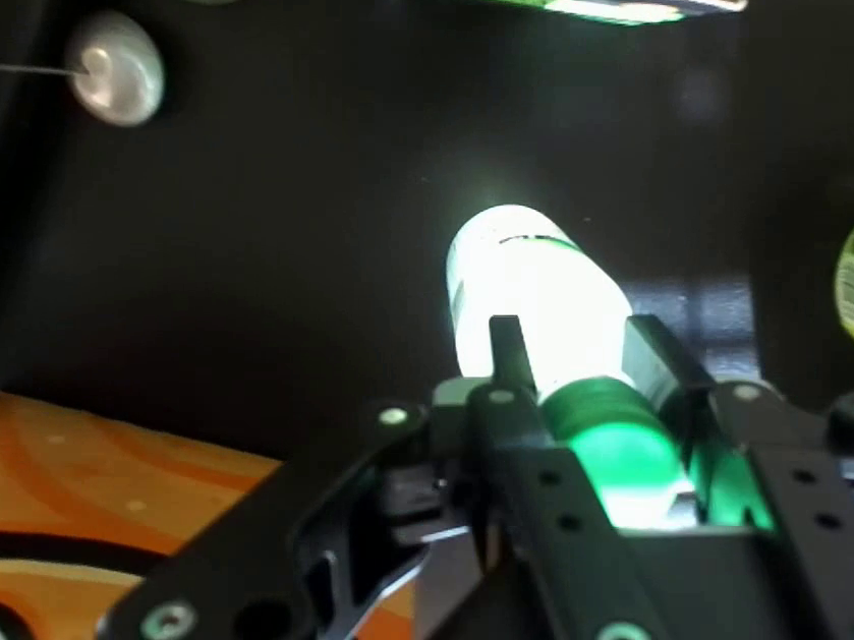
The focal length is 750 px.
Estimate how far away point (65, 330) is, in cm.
32.9
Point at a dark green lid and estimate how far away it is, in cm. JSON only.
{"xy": [600, 417], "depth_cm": 12.7}
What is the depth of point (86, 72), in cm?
27.3
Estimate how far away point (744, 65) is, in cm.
30.0
